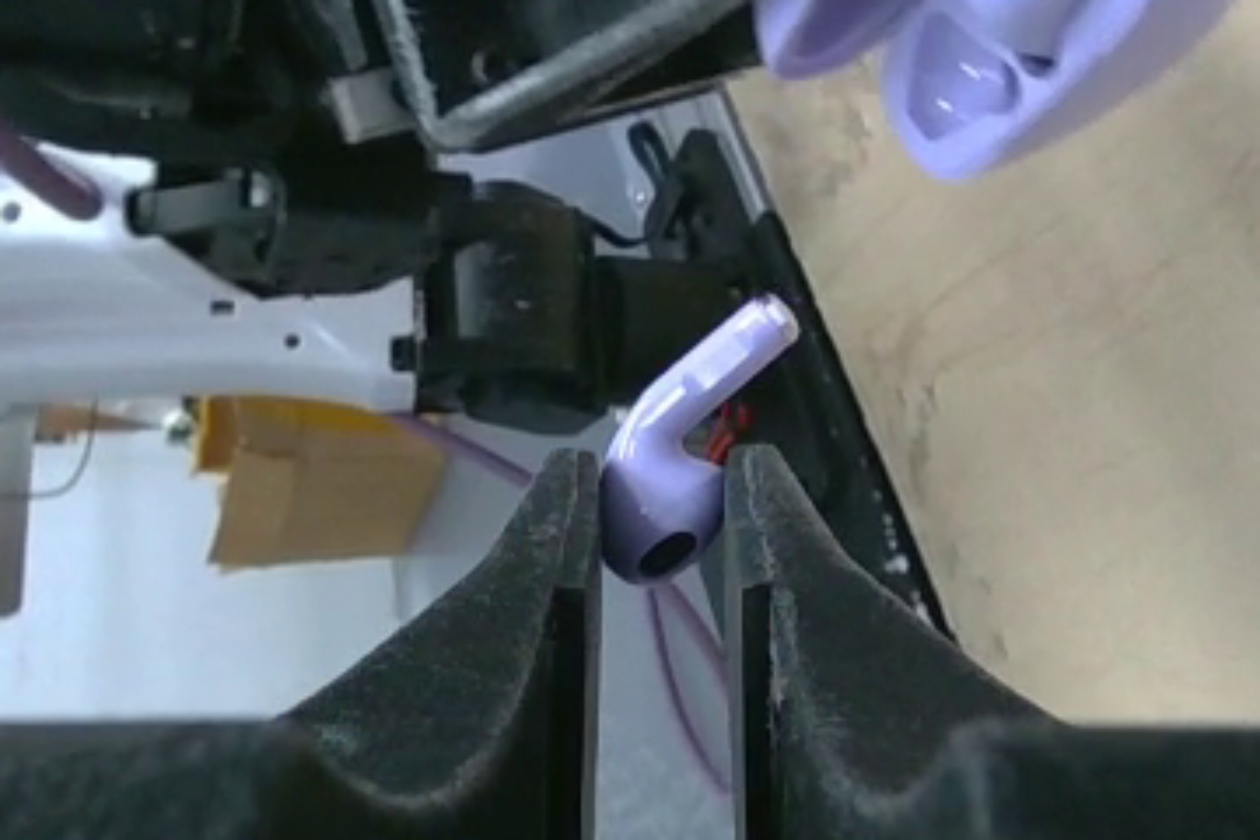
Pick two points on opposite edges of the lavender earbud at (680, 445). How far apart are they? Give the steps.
Physical size ≈ 3.0 cm
Opposite edges: (626, 579), (735, 313)
Size in pixels = √((735 − 626)² + (579 − 313)²) = 287 px
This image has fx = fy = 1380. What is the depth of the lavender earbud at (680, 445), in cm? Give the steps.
Distance = focal length × physical size ÷ size in pixels = 1380 × 3.0 ÷ 287 = 14.4 cm
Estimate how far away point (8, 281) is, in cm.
38.5
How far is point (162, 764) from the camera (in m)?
0.034
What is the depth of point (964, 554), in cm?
45.6
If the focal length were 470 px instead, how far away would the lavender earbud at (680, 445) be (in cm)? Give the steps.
Distance = focal length × physical size ÷ size in pixels = 470 × 3.0 ÷ 287 = 4.9 cm
